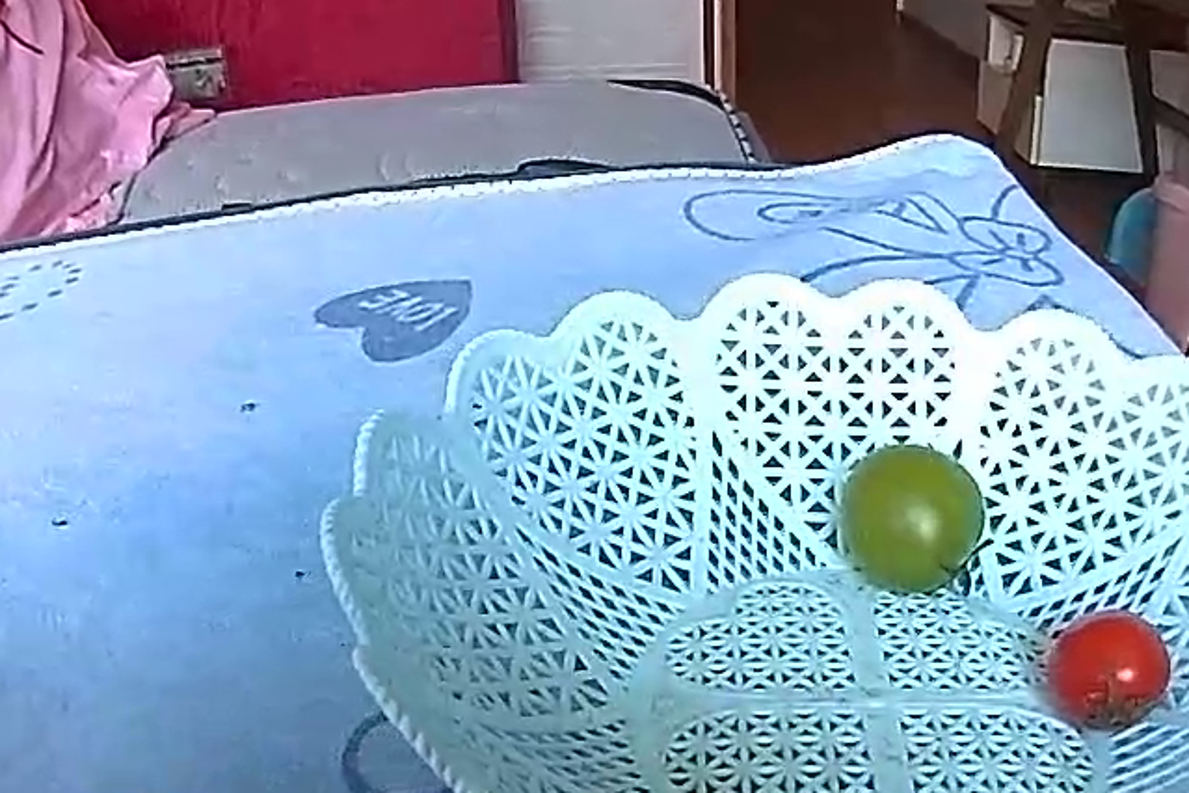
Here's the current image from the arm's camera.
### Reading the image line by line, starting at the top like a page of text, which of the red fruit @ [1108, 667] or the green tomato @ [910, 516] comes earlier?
the green tomato

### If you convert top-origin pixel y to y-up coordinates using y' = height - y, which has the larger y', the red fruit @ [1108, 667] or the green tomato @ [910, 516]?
the green tomato

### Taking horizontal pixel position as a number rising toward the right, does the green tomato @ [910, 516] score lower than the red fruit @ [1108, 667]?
yes

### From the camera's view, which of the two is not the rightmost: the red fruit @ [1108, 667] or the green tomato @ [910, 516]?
the green tomato

